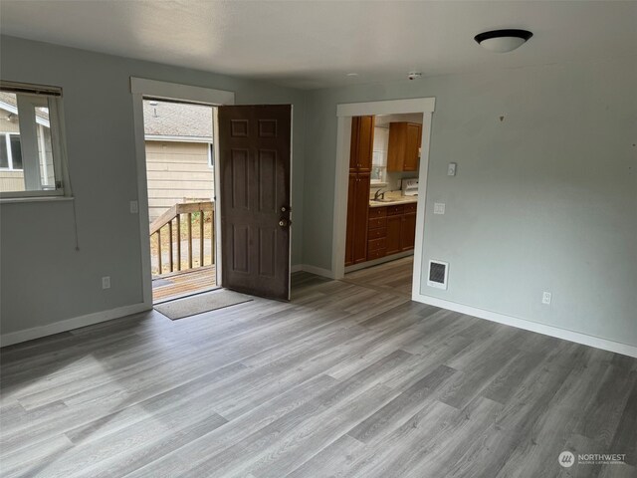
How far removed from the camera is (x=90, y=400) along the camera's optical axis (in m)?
2.64

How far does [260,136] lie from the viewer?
4.38 m

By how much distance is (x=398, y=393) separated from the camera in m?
2.82

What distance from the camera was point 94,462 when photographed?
211 cm

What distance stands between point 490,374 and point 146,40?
3.54 metres

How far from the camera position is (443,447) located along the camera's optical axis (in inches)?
90.4

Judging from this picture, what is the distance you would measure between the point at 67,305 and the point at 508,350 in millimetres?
3778

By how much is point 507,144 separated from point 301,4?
2.49 metres

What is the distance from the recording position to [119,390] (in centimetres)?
276

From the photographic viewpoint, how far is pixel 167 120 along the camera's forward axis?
735cm

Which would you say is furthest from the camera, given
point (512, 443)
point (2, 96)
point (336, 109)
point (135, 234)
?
point (336, 109)

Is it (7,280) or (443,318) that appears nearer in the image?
(7,280)

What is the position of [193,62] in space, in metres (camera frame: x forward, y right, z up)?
(3.82, -1.14, 1.61)

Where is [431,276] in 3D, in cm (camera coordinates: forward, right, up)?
(459, 124, -41)

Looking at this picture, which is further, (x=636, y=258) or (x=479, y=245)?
(x=479, y=245)

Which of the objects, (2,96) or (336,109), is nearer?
(2,96)

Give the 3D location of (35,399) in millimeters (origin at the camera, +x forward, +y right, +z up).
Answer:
(2637, -1781, -1011)

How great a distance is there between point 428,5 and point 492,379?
250cm

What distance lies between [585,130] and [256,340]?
3261 millimetres

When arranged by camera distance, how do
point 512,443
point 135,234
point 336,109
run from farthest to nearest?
point 336,109, point 135,234, point 512,443

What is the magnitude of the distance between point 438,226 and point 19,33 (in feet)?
12.9

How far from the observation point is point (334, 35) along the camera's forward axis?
9.26ft

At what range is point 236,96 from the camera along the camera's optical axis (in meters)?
4.62
